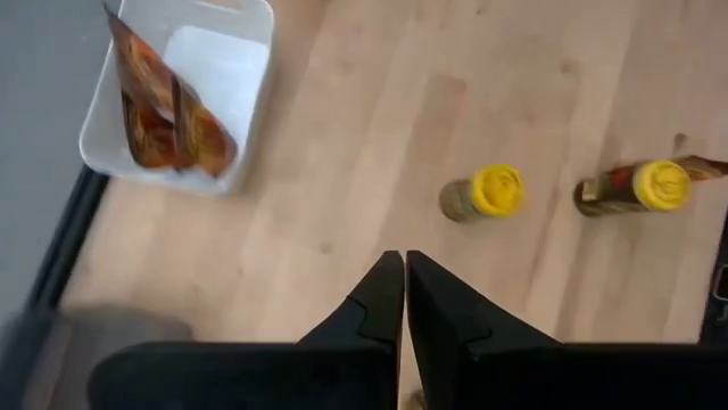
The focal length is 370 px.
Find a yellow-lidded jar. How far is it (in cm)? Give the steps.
Location: (486, 195)
Endpoints: (478, 171), (483, 215)
Span in pixels = √((483 − 478)² + (215 − 171)²) = 44 px
Actual span ≈ 4.0 cm
Depth = focal length × actual span ÷ span in pixels = 370 × 4.0 ÷ 44 = 33.6 cm
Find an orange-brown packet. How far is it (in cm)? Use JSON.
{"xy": [206, 142], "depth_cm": 34.0}
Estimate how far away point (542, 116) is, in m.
0.46
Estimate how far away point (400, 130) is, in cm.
43.6
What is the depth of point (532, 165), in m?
0.45
